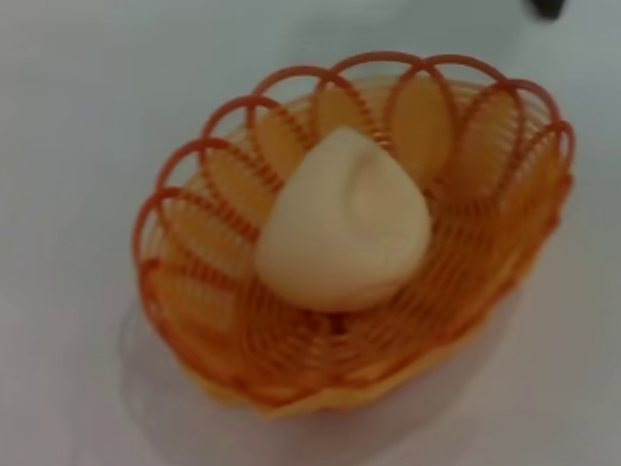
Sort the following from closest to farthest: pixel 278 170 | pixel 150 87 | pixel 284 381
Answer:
pixel 284 381 → pixel 278 170 → pixel 150 87

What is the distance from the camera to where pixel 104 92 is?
0.488 m

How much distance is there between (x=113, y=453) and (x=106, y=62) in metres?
0.240

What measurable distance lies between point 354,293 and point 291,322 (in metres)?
0.027

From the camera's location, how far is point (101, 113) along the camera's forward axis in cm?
47.6

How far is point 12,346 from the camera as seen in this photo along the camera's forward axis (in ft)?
1.201

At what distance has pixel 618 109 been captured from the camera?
46.2 centimetres

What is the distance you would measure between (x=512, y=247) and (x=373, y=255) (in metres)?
0.055

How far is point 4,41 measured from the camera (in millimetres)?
529

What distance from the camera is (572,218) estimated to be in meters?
0.405

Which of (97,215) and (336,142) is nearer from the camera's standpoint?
(336,142)

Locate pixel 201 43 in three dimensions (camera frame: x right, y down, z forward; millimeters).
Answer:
(-54, -95, 520)

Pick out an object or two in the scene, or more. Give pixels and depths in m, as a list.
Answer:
- pastry (346,227): 0.327 m
- basket (205,356): 0.306 m

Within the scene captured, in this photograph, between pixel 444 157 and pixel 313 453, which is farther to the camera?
pixel 444 157

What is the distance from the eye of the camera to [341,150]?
34.0 centimetres

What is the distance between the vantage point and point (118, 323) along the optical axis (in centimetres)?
37.2

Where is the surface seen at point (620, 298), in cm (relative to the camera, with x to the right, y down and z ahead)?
(11.1, 2.4, 37.0)

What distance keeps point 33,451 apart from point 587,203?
228mm
